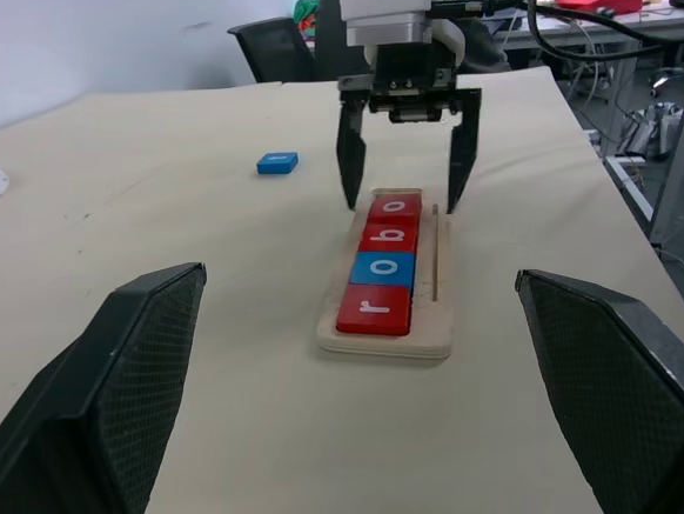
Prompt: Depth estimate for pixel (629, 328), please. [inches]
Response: It's 2.7 inches away.

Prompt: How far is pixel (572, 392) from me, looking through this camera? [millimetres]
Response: Its depth is about 82 millimetres.

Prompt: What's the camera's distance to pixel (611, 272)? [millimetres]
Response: Maybe 258 millimetres.

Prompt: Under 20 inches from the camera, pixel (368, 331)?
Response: yep

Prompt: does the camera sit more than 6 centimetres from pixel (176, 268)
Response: yep

